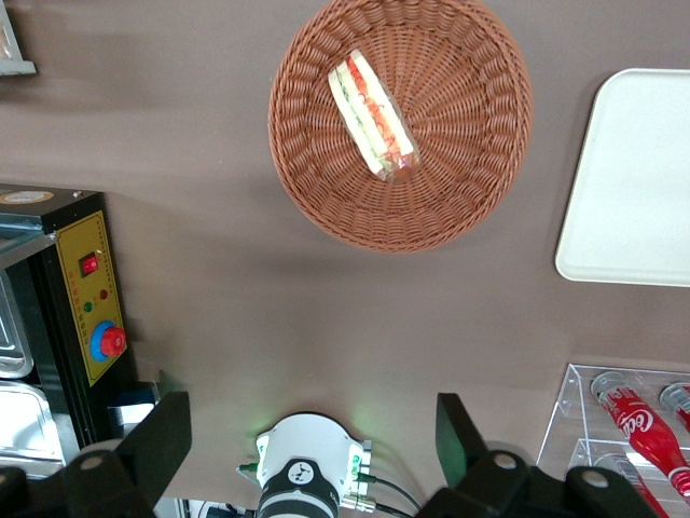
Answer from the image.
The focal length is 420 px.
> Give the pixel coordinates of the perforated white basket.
not in frame
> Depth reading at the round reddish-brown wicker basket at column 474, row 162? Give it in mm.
514 millimeters
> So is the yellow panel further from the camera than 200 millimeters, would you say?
yes
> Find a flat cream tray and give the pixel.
column 636, row 194
